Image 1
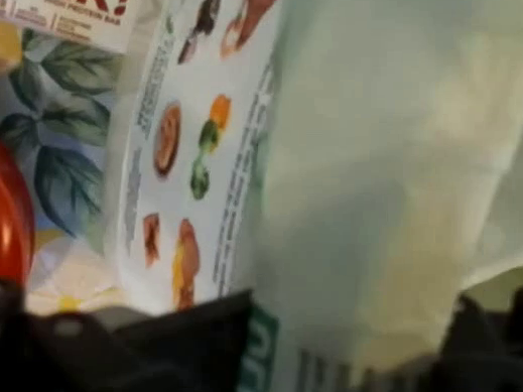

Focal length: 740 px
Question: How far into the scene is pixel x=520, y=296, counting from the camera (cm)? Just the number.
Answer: 14.2

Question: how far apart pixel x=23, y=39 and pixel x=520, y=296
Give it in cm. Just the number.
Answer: 23.8

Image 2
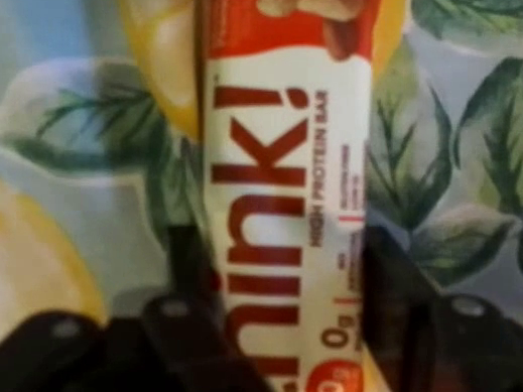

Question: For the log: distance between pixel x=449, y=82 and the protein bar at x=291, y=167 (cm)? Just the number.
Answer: 4.9

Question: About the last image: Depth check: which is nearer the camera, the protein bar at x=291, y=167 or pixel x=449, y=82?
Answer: protein bar at x=291, y=167

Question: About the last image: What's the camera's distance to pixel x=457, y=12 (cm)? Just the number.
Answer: 18.1

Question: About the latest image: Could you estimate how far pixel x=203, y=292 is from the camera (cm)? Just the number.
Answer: 14.1

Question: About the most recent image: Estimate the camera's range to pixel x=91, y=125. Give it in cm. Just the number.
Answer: 16.5

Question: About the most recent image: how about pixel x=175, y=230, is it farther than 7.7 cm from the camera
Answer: yes

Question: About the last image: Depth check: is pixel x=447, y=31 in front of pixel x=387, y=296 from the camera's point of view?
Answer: no

